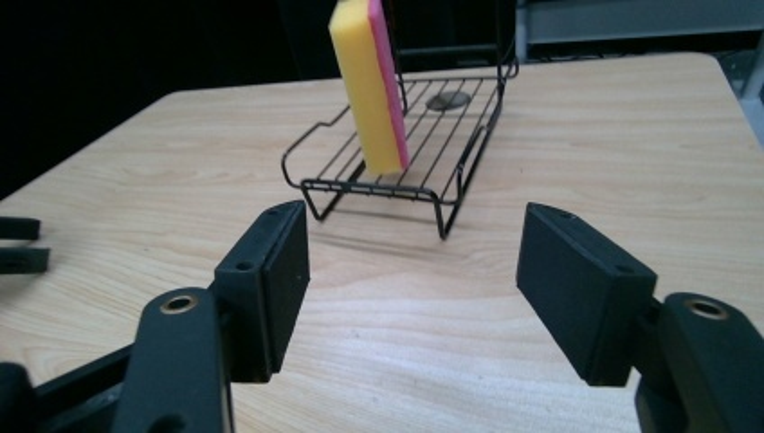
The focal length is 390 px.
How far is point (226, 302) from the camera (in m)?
0.070
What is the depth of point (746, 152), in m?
0.274
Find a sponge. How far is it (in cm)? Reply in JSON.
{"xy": [357, 24], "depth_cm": 22.7}
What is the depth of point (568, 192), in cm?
28.5
